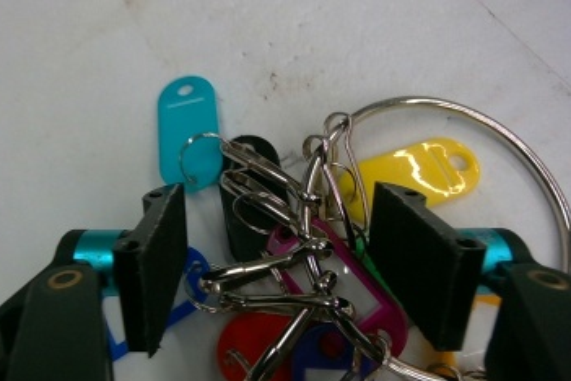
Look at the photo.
[request] What's the grasp width for the cyan tag located at x=183, y=129? Reply in plain English.
[reply] Roughly 21 mm.
[request] What's the distance to the cyan tag located at x=183, y=129 from the camera position? Reply in plain English.
[reply] 124 mm or so.
[request] Give me the depth of the yellow tag located at x=425, y=166. Reply in plain English.
[reply] Looks like 117 mm.
